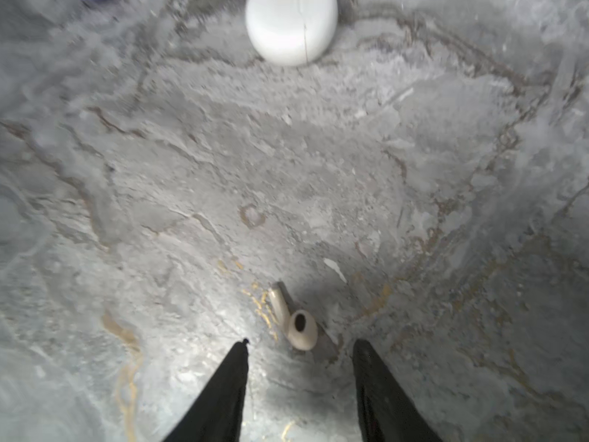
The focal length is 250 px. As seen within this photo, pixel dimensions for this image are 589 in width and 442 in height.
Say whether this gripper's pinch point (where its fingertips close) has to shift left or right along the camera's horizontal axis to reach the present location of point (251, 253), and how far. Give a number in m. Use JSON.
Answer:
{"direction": "left", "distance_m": 0.024}

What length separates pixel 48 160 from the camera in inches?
6.08

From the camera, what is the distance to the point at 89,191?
5.83 inches

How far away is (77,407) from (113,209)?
99mm

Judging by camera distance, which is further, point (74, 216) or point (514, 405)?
point (74, 216)

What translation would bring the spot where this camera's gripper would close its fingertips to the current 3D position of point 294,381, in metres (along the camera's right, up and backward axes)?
(-0.001, -0.025, -0.026)

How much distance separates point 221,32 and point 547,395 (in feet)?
0.792

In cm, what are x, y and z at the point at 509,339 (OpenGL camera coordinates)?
(9.9, -5.1, -11.2)

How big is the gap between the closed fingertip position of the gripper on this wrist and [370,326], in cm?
4.3

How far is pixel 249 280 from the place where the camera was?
0.130 meters

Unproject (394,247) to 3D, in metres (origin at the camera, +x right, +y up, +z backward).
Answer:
(0.050, -0.012, -0.122)

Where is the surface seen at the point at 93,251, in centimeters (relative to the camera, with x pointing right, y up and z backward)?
(-11.3, -1.6, -14.4)

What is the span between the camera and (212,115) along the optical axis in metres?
0.144

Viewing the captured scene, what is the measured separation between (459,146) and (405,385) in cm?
11.3

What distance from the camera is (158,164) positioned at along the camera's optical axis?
0.144 meters

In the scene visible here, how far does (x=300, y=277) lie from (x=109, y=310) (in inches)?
4.18

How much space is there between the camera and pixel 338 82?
0.446 ft

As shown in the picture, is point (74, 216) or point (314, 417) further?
point (74, 216)

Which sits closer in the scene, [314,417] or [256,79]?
[314,417]

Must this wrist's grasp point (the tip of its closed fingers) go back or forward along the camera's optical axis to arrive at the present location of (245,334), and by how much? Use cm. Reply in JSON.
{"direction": "forward", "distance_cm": 3.2}

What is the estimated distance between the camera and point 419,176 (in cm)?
12.5

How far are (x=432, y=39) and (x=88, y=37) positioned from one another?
0.698 ft

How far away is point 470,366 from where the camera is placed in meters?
0.112

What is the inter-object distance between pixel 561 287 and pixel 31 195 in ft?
0.946

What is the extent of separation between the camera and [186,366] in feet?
0.424
